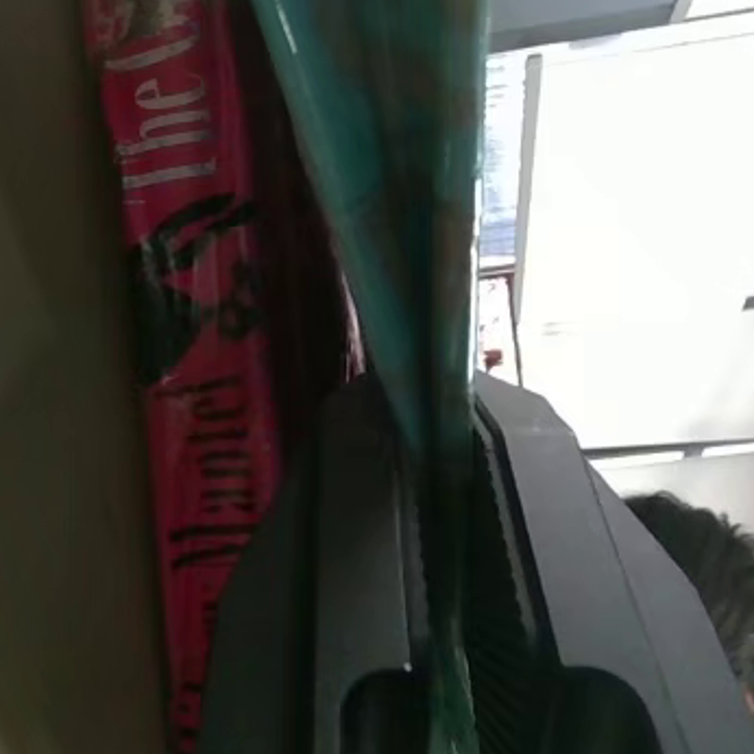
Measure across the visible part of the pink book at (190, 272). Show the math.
Physical span ~ 1.5 cm
Endpoints: (136, 280), (259, 263)
Span in pixels = sqrt((259 - 136)**2 + (280 - 263)**2) = 124 px
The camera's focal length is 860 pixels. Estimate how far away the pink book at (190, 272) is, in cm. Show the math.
Distance = focal length * physical span / span in pixels = 860 * 1.5 / 124 = 10.4 cm
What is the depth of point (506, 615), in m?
0.067
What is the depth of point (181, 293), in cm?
9.9
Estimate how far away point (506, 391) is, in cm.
8.0
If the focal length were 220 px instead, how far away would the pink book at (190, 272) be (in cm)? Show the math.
Distance = focal length * physical span / span in pixels = 220 * 1.5 / 124 = 2.7 cm
